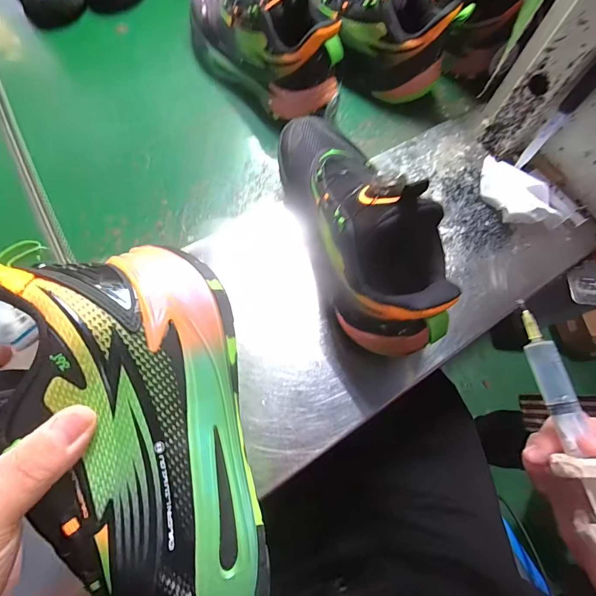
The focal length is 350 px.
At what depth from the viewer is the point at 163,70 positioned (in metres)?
0.50

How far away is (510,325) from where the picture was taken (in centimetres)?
111.3

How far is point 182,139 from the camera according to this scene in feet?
1.50

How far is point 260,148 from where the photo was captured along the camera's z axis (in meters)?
0.45

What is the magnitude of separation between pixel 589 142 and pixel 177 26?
1.935ft

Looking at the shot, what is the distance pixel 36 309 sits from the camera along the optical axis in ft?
0.57

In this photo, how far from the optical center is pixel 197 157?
1.455 feet

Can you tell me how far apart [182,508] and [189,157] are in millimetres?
399

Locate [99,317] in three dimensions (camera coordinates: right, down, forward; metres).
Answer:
(-0.101, 0.009, 0.180)

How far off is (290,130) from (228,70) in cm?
19.3

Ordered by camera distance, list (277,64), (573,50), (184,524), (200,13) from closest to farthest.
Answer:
(184,524) → (573,50) → (277,64) → (200,13)

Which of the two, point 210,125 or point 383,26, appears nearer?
point 383,26

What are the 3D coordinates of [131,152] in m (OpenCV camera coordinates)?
(-0.218, -0.192, 0.445)

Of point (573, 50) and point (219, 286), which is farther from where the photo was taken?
point (573, 50)

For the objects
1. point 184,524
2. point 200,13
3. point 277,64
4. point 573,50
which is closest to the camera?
point 184,524

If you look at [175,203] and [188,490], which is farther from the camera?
[175,203]

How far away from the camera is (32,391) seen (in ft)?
0.55

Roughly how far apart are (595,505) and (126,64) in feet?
2.28

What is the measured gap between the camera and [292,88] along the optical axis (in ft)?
1.40

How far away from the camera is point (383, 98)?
0.48 metres

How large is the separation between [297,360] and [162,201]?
254 mm

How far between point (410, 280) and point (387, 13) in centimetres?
36.7

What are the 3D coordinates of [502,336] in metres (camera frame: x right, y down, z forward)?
(0.674, 0.122, 1.145)
